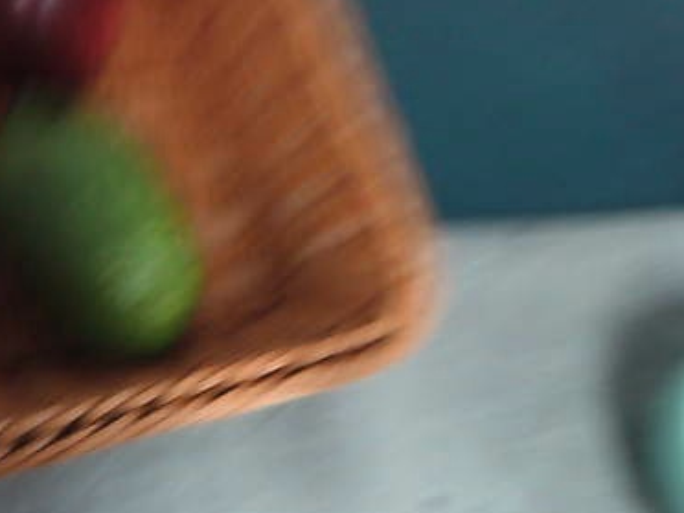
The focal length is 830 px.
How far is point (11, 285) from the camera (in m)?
0.268
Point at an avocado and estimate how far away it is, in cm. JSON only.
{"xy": [94, 250], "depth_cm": 22.6}
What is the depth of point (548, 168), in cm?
35.9
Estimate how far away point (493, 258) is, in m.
0.342
